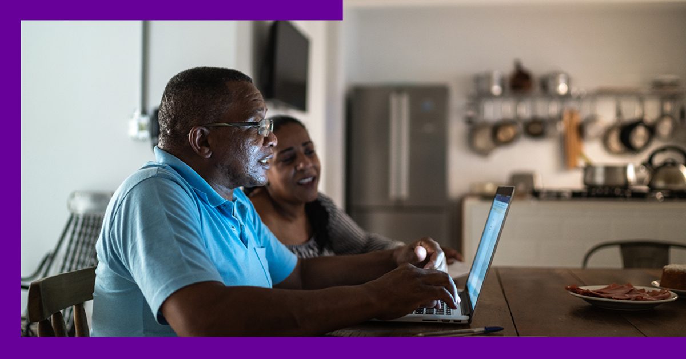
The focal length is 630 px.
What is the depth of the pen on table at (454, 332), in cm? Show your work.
Edges: (416, 336), (503, 328)
True span ~ 15.0 cm
Span in the image = sqrt((503 - 416)**2 + (336 - 328)**2) = 87 px
Depth = focal length * true span / span in the image = 630 * 15.0 / 87 = 108.6 cm
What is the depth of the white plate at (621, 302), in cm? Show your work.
Edges: (569, 294), (678, 296)
True span ~ 22.3 cm
Span in the image = sqrt((678 - 569)**2 + (296 - 294)**2) = 109 px
Depth = focal length * true span / span in the image = 630 * 22.3 / 109 = 128.9 cm
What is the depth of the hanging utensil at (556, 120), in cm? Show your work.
Edges: (556, 99), (554, 136)
True span ~ 30.2 cm
Span in the image = sqrt((556 - 554)**2 + (136 - 99)**2) = 37 px
Depth = focal length * true span / span in the image = 630 * 30.2 / 37 = 514.2 cm
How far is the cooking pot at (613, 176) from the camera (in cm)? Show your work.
Edges: (582, 176), (636, 175)
True span ~ 36.9 cm
Span in the image = sqrt((636 - 582)**2 + (176 - 175)**2) = 54 px
Depth = focal length * true span / span in the image = 630 * 36.9 / 54 = 430.5 cm
